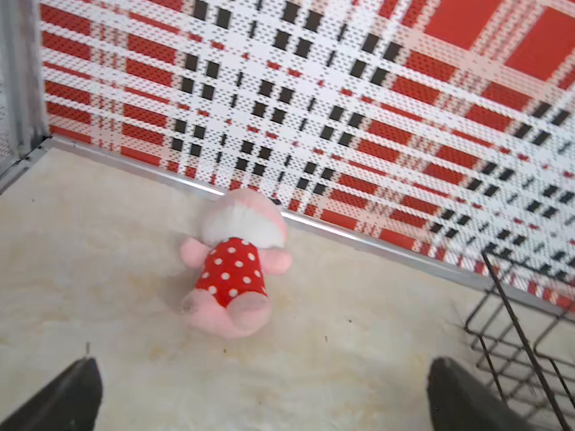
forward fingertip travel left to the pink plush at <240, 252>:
0.26 meters
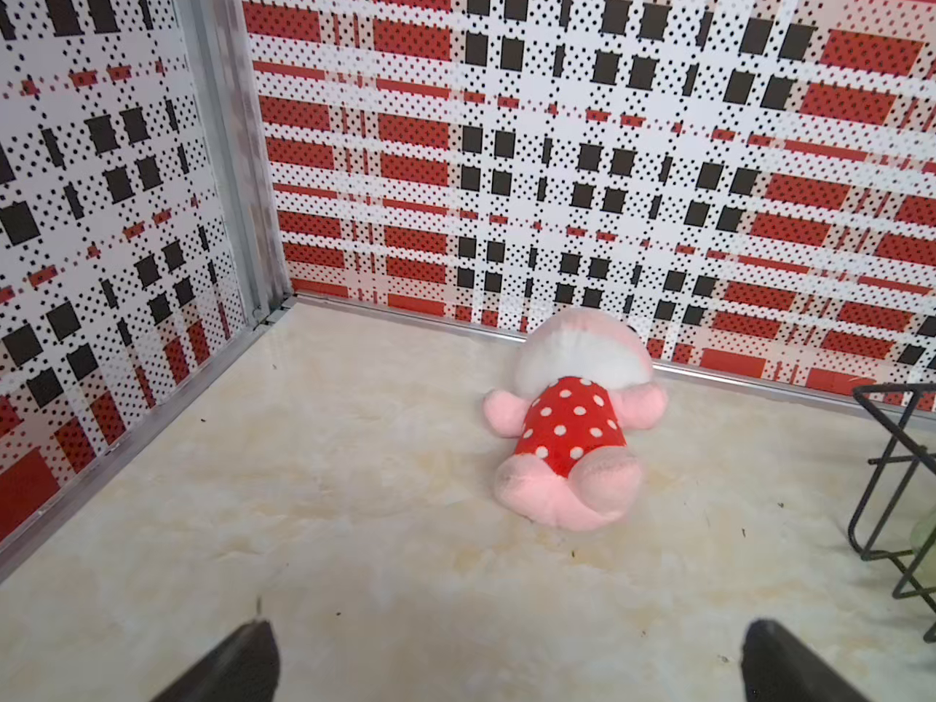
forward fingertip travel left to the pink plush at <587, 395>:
0.24 meters
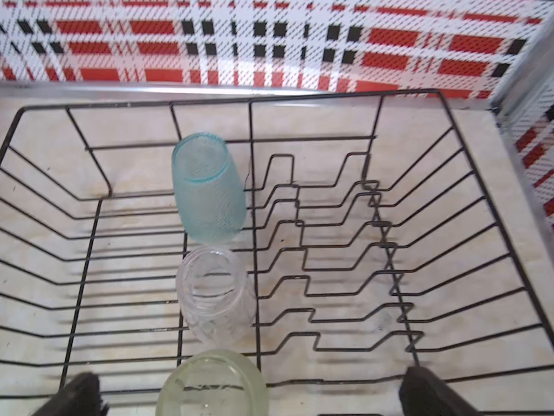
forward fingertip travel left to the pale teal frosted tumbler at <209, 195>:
0.20 meters
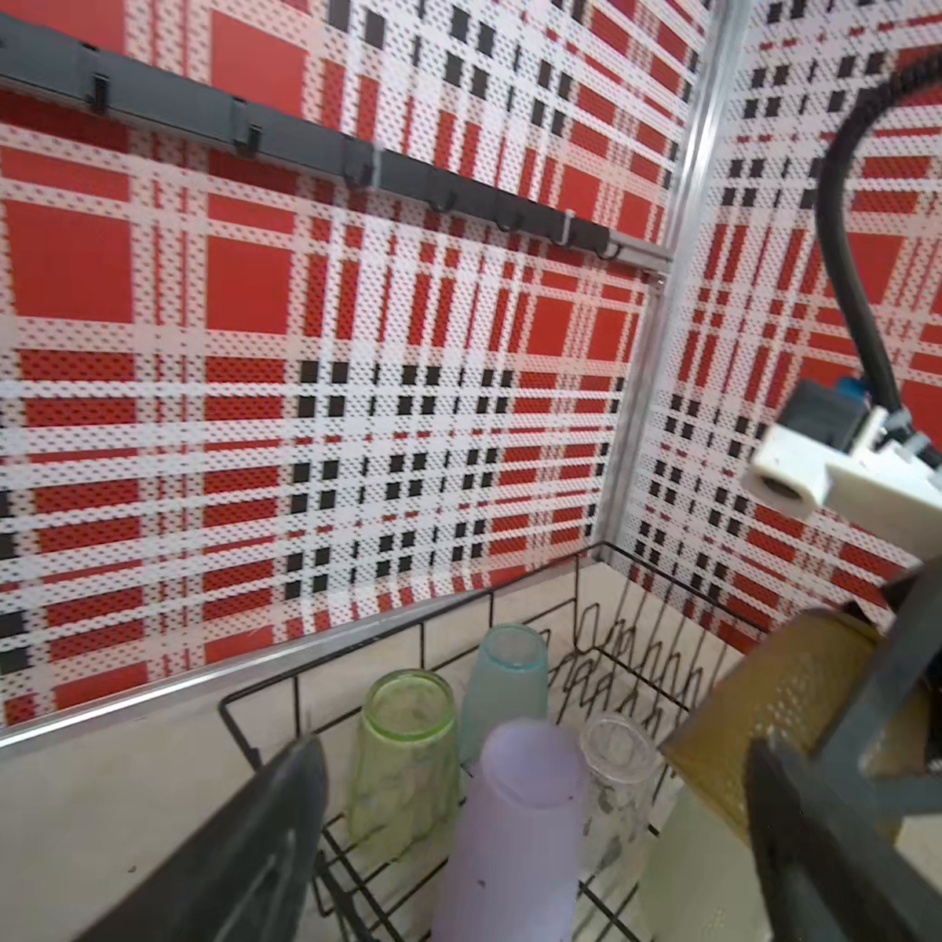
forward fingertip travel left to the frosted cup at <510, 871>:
0.09 meters
